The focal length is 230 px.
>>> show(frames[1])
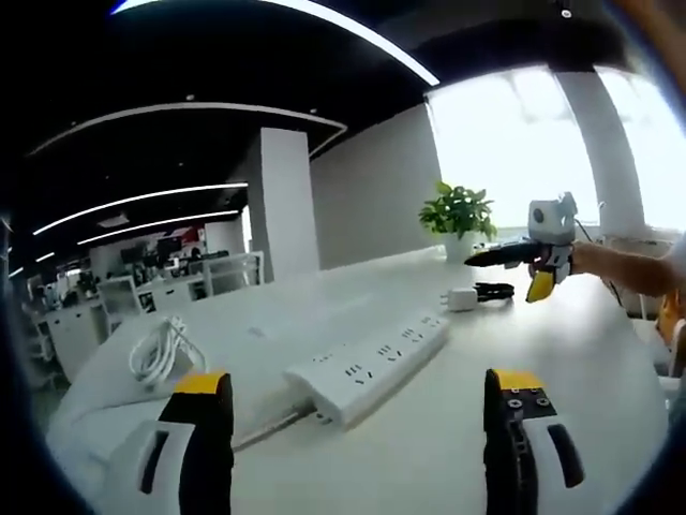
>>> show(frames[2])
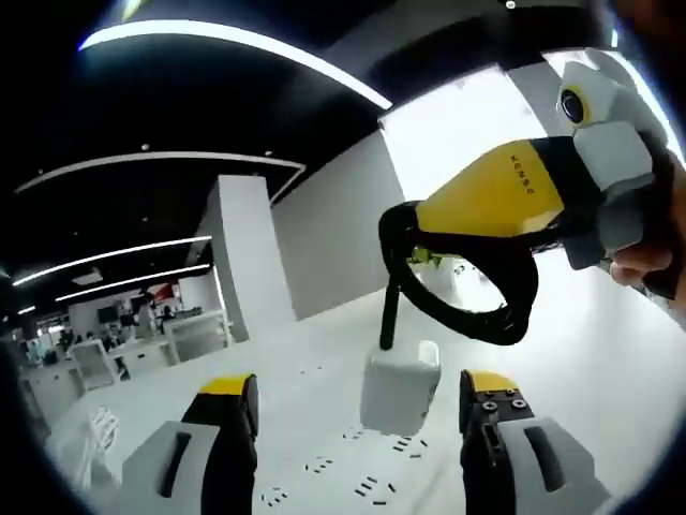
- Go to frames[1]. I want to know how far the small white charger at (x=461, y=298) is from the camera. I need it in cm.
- The depth is 36.2 cm.
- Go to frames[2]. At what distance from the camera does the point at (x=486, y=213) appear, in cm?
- Around 6.9 cm.
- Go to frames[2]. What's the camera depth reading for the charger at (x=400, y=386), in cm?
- 9.9 cm, roughly.
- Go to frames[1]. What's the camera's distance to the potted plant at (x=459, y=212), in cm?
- I'd say 86.7 cm.
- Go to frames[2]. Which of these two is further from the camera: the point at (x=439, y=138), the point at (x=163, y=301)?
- The point at (x=163, y=301), it's more distant.
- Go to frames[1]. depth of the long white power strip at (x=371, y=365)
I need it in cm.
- The camera is 19.9 cm from the long white power strip at (x=371, y=365).
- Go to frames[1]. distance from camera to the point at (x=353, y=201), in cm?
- Maybe 312.7 cm.
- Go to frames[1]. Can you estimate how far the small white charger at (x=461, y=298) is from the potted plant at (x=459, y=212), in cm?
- That's roughly 64.0 cm.
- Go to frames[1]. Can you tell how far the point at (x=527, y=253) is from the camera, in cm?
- About 26.9 cm.
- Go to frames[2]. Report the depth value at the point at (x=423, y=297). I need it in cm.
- Depth: 11.5 cm.
